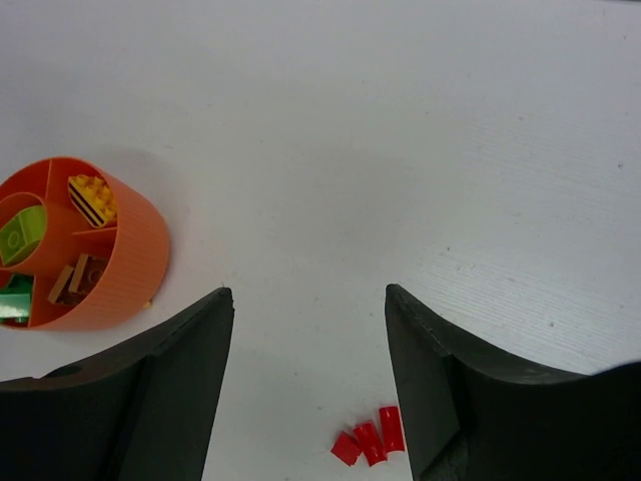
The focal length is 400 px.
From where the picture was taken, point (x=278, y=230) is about 0.386 m away.
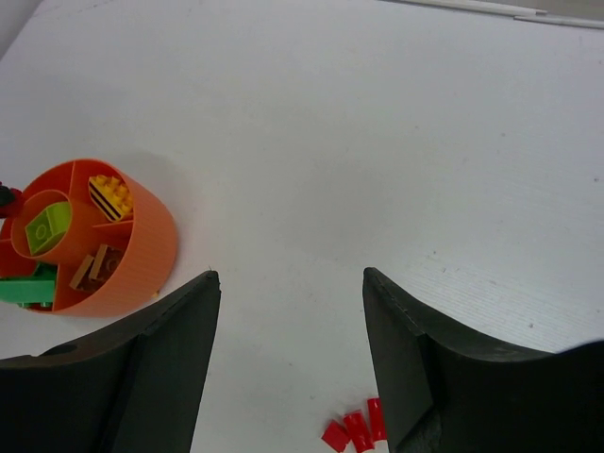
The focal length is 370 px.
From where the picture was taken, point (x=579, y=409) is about 0.037 m away.
